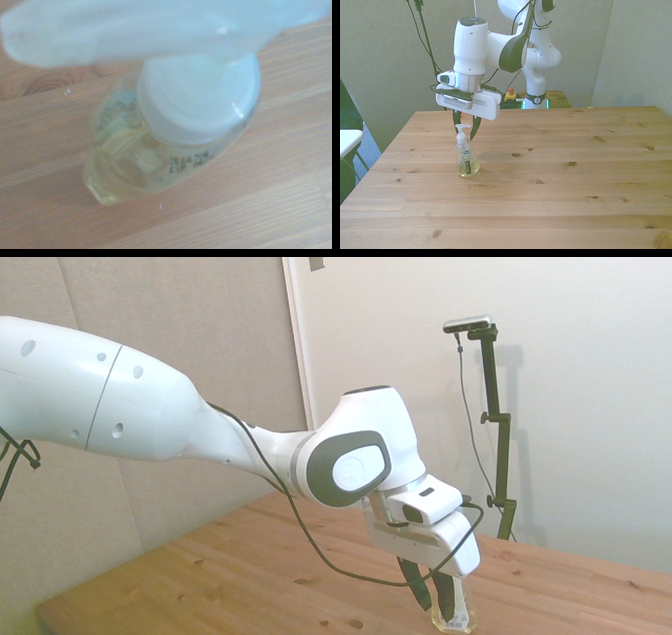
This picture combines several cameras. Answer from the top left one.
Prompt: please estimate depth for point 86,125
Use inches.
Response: 9.0 inches

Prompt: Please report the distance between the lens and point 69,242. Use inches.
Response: 8.4 inches

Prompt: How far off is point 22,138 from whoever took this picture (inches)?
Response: 8.7 inches

